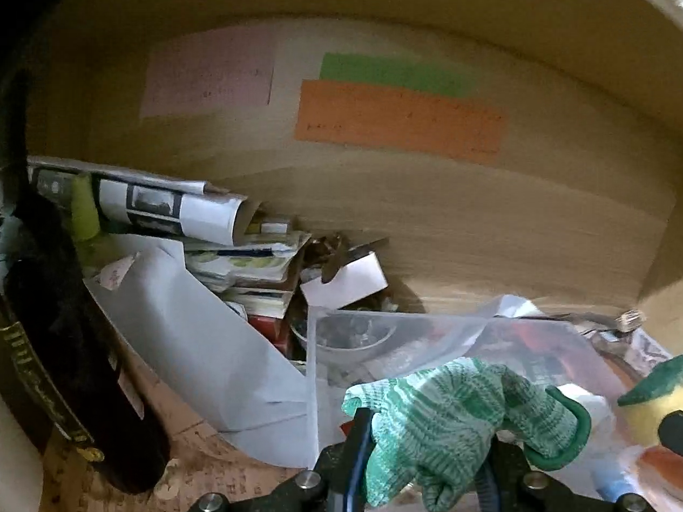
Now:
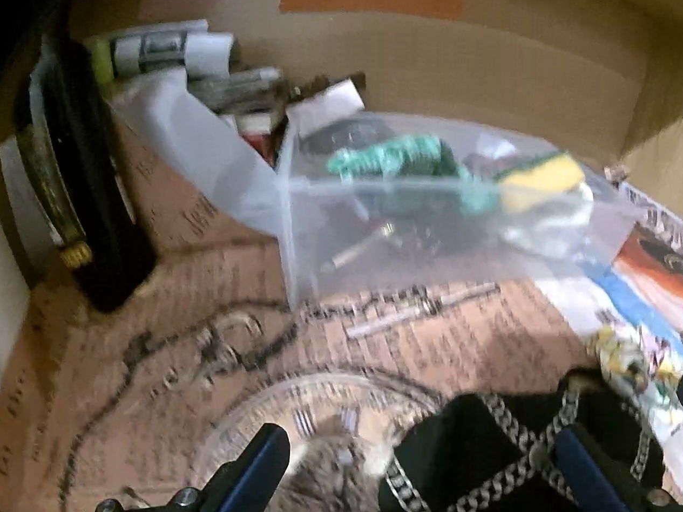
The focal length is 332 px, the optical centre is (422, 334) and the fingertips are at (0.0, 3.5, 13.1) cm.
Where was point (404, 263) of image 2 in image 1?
out of view
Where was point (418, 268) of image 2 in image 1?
out of view
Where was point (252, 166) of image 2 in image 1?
[267, 360]
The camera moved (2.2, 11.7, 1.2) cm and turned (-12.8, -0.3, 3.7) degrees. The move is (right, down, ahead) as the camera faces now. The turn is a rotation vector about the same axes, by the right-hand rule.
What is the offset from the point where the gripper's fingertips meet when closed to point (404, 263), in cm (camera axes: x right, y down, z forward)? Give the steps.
Same point in image 1: out of view, so can't triangulate
Depth by eye ~ 18.6 cm
Right of the camera = (x - centre x) * depth / focal length = (404 - 422) * 18.6 / 332 = -1.0 cm
Down from the camera = (y - centre y) * depth / focal length = (263 - 334) * 18.6 / 332 = -4.0 cm
From the fingertips = (right, down, depth) - fingertips = (-1.0, -4.0, 18.6) - (0.0, 3.5, 13.1) = (-1.0, -7.5, 5.5) cm
Between the fingers? no
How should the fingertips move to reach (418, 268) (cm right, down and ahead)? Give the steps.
Same point in image 1: out of view, so can't triangulate
Depth by eye ~ 19.2 cm
Right of the camera = (x - centre x) * depth / focal length = (418 - 422) * 19.2 / 332 = -0.2 cm
Down from the camera = (y - centre y) * depth / focal length = (268 - 334) * 19.2 / 332 = -3.8 cm
From the fingertips = (right, down, depth) - fingertips = (-0.2, -3.8, 19.2) - (0.0, 3.5, 13.1) = (-0.2, -7.3, 6.1) cm
Between the fingers? no
